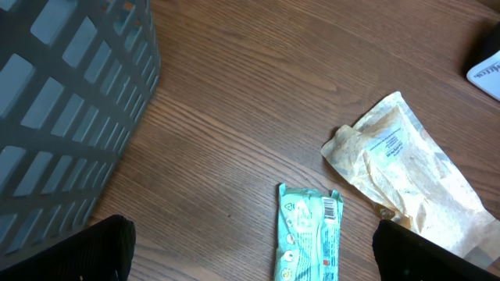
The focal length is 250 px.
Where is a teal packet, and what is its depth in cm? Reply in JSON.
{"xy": [309, 215], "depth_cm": 29.5}
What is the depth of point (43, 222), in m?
0.174
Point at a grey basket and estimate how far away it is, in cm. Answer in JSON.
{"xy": [80, 62], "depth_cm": 14.1}
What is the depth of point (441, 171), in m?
0.295
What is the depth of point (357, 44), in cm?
37.1
